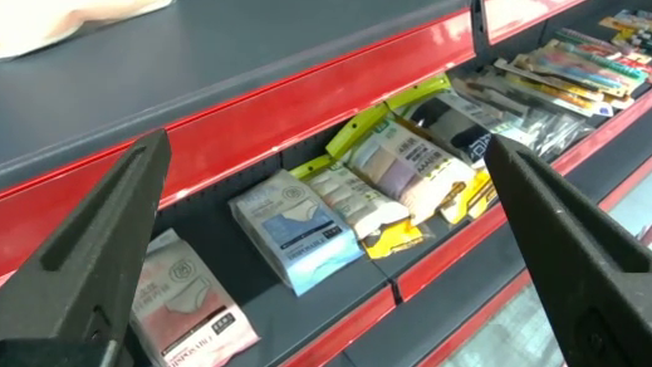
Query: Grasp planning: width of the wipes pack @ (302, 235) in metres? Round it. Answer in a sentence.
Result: The width of the wipes pack @ (302, 235) is 0.13 m.
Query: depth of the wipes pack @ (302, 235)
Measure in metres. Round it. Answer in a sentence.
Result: The estimated depth of the wipes pack @ (302, 235) from the camera is 0.63 m.
